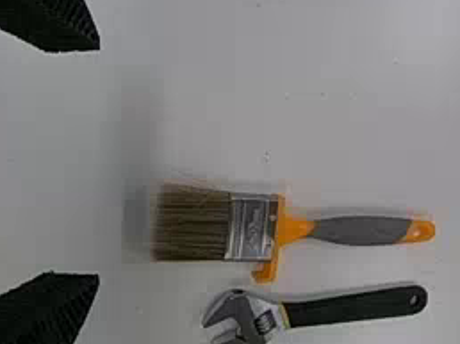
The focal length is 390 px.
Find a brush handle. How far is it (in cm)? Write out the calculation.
Pixel: (352, 230)
Edge pixels: (371, 216), (371, 245)
Size in pixels = 245 - 216 = 29 px
Actual size ≈ 2.2 cm
Distance = focal length × actual size / size in pixels = 390 × 2.2 / 29 = 29.6 cm
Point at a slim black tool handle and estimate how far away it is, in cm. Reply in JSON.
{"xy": [391, 302], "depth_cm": 31.9}
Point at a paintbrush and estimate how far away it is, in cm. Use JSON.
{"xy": [218, 225], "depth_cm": 26.6}
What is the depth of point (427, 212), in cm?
32.6
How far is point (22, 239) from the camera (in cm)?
25.0
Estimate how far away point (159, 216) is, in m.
0.26
